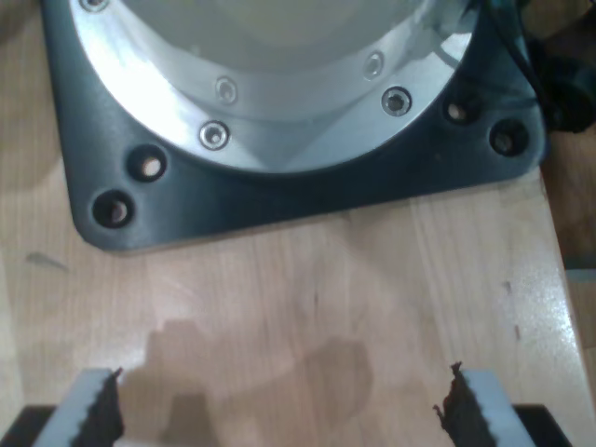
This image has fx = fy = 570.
what is distance between the point at (293, 272) and the point at (428, 418)
I need it in mm.

61

Give me the range from the camera to the point at (339, 367). I need it in mm.

176

Please report the distance between the lens and the point at (478, 109). I need it in mm.

179

Please give distance of the point at (369, 161) from the point at (447, 58). I need it in mm.

37

Distance of the point at (447, 58) from the lens (mm)?

167

the depth at the point at (369, 161) (mm)?

176

Let me check the distance from the point at (339, 367) to the point at (194, 102). I need it in mm.

91

